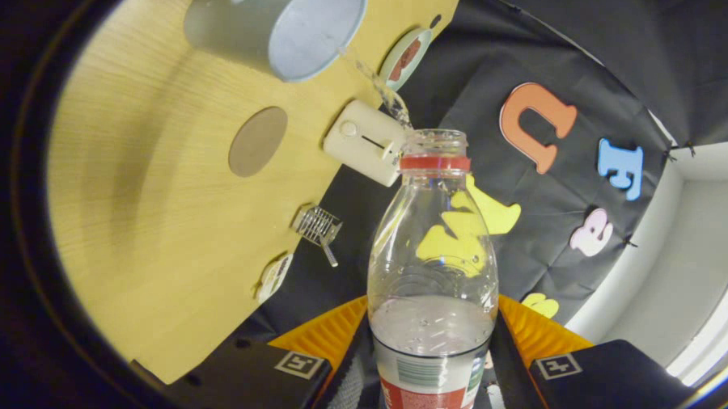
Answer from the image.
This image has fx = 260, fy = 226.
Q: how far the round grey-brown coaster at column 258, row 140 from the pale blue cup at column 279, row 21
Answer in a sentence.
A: In the real scene, the round grey-brown coaster at column 258, row 140 and the pale blue cup at column 279, row 21 are separated by 8.9 in, point to point.
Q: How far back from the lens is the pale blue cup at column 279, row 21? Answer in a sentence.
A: The distance from the camera to the pale blue cup at column 279, row 21 comes out to 3.2 in.
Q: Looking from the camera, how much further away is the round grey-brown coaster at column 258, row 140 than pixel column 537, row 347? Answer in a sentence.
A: The depth of the round grey-brown coaster at column 258, row 140 exceeds that of pixel column 537, row 347 by 8.7 in.
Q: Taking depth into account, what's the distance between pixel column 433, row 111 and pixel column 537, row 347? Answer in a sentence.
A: The distance of pixel column 433, row 111 from pixel column 537, row 347 is about 31.5 in.
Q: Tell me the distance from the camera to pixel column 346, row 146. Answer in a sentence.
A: From where the picture was taken, pixel column 346, row 146 is about 17.8 in away.
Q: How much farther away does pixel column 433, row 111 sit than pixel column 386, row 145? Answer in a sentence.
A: With pixel column 386, row 145 set to zero depth, pixel column 433, row 111 sits at 12.2 in.
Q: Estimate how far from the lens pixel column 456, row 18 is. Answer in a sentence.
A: Pixel column 456, row 18 is at a depth of 25.7 in.
